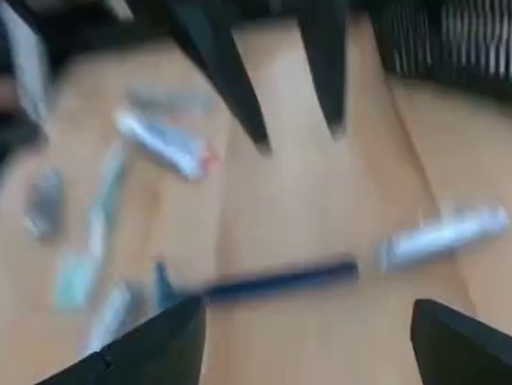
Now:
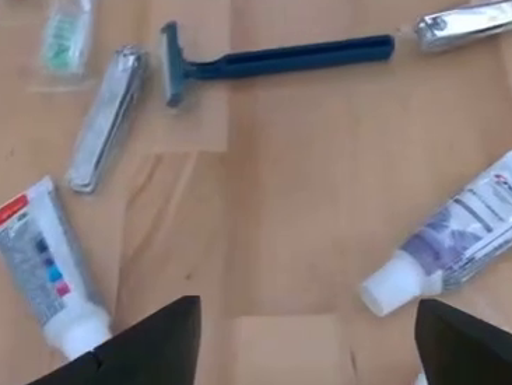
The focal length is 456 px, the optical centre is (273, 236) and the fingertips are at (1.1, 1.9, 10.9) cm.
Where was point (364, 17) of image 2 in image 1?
[333, 247]
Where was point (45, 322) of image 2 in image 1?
out of view
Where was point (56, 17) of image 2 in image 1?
[68, 264]
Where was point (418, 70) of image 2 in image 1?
[383, 289]
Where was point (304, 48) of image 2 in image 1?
[278, 277]
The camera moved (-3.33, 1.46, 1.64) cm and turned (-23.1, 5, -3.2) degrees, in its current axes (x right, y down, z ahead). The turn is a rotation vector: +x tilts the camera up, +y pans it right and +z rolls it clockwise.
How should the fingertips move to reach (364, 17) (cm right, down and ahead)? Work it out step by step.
Match in image 1: (333, 247)
Lens distortion: small
Corrected for the turn = (333, 247) rotated by (23.1, -5, 3.2) degrees = (300, 58)
Parallax in x = 300 - 364 = -64 px
Pixels from centre = 300 - 273 = 27 px
Depth = (focal length * move right - pixels from centre * move ahead) / parallax = (456 * (-3.33) - 27 * 1.64) / (-64) = (-1518.48 - 44.28) / (-64) = -1562.76 / (-64) = 24.4 cm
Right of the camera = (x - centre x) * depth / focal length = (364 - 273) * 24.4 / 456 = 4.9 cm
Down from the camera = (y - centre y) * depth / focal length = (17 - 236) * 24.4 / 456 = -11.7 cm
From the fingertips = (right, down, depth) - fingertips = (4.9, -11.7, 24.4) - (1.1, 1.9, 10.9) = (3.8, -13.6, 13.5) cm
Between the fingers? no
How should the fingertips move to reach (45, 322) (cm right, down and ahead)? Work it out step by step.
Match in image 1: out of view, so can't triangulate
Depth: about 16.8 cm
Right of the camera = (x - centre x) * depth / focal length = (45 - 273) * 16.8 / 456 = -8.4 cm
Down from the camera = (y - centre y) * depth / focal length = (322 - 236) * 16.8 / 456 = 3.2 cm
From the fingertips = (right, down, depth) - fingertips = (-8.4, 3.2, 16.8) - (1.1, 1.9, 10.9) = (-9.5, 1.3, 5.9) cm
Between the fingers? no
